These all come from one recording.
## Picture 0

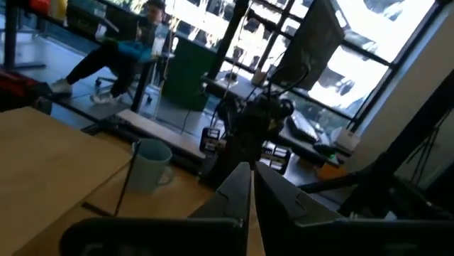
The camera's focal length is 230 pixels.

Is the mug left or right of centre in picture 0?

left

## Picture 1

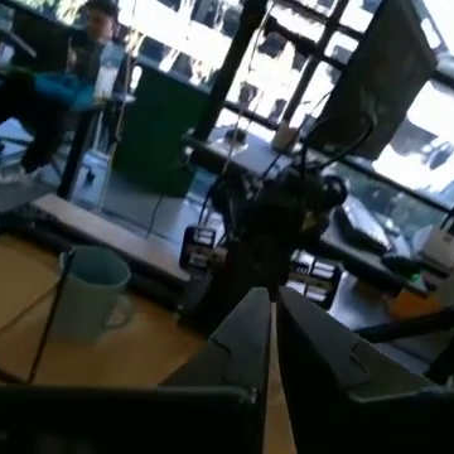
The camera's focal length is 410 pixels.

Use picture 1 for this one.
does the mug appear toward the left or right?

left

